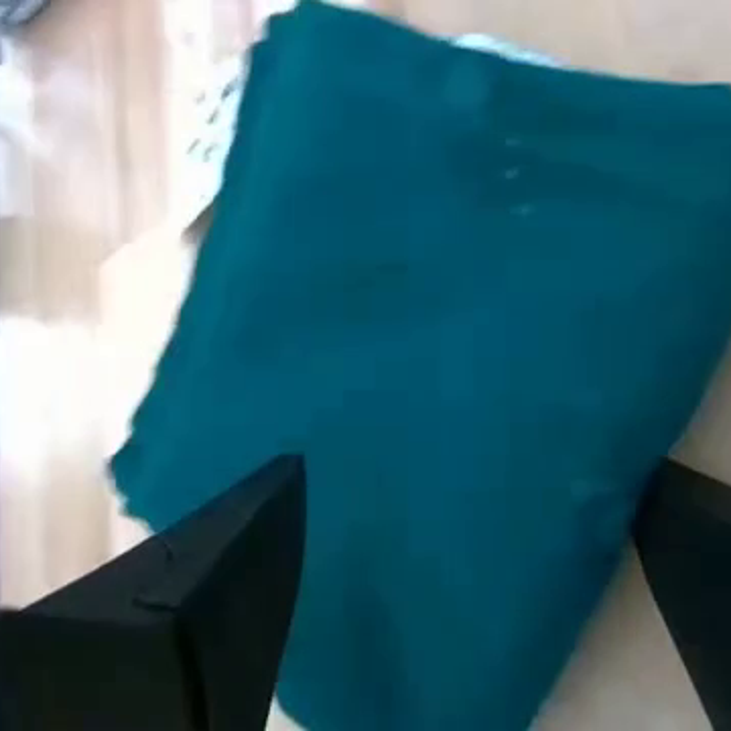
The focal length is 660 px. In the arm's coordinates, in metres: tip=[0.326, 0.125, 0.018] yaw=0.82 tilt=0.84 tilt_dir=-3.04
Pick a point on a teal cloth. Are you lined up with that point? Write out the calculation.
Teal cloth: pixel (470, 327)
Where the gripper would land if lowered vertically: (473, 482)
Gap right in the picture ≈ 0.001 m
Gap up in the picture ≈ 0.025 m
Picture right, in the arm's axes = (cos(yaw), sin(yaw)) = (cos(0.82), sin(0.82)) = (0.682, 0.731)
Picture up, in the arm's axes = (-sin(yaw), cos(yaw)) = (-0.731, 0.682)
Move = gap right × picture right + gap up × picture up = 0.001 × (0.682, 0.731) + 0.025 × (-0.731, 0.682) = (-0.018, 0.018) m
Goal = tip + move = (0.326, 0.125) + (-0.018, 0.018) = (0.308, 0.143) m
Distance to move = √((-0.018)² + 0.018²) = 0.025 m
Lined up (within 0.02 m)? 0.025 ≥ 0.02, so no
